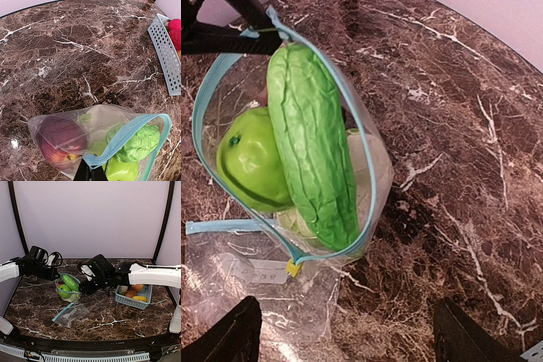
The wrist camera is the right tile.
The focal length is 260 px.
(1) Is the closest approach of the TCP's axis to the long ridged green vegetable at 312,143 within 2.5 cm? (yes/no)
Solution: No.
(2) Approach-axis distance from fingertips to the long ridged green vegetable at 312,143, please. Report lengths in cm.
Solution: 6.3 cm.
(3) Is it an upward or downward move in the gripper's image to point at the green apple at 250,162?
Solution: Up.
